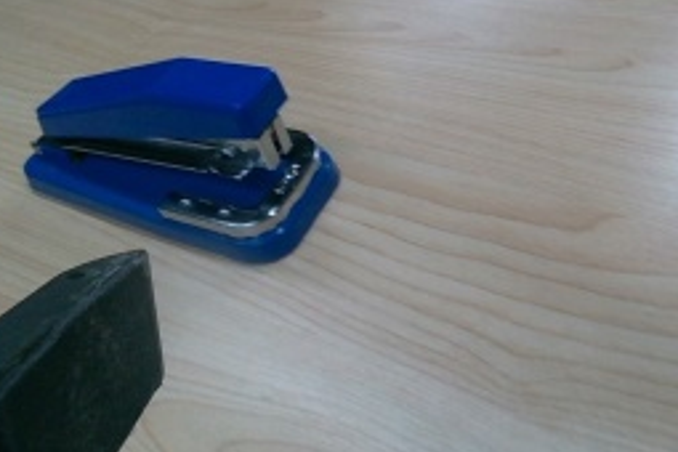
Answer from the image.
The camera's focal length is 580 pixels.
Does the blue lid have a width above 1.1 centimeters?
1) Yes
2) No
1
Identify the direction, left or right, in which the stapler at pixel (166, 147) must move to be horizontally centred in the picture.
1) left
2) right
2
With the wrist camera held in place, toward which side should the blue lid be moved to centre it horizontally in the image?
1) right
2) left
1
